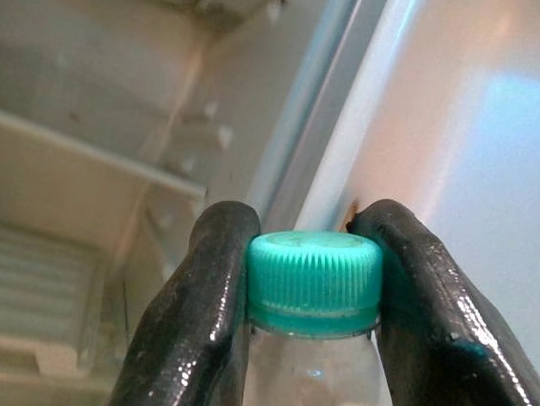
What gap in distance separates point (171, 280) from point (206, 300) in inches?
0.42

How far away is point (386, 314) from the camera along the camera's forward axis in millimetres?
78

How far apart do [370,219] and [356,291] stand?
2.2cm

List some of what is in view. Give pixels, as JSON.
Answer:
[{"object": "clear bottle", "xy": [312, 379]}]

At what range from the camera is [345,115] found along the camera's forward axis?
10.5 cm

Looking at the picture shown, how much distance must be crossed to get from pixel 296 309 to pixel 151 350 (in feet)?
0.09

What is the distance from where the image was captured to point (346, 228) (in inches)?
3.91

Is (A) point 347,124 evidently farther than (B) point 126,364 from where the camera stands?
Yes

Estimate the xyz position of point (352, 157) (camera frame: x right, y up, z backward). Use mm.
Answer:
(23, 13, -107)

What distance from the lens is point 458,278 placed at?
0.216ft

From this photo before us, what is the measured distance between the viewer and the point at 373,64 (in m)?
0.10

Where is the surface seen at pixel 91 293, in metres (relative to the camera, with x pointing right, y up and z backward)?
(-0.185, -0.093, -0.410)

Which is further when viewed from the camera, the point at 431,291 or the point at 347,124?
the point at 347,124

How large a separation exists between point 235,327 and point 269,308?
0.02m

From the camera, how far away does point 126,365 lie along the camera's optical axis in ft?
0.19

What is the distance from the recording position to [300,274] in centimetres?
7.5

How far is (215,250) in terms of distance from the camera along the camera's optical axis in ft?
0.25

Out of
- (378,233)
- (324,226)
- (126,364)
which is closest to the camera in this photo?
(126,364)
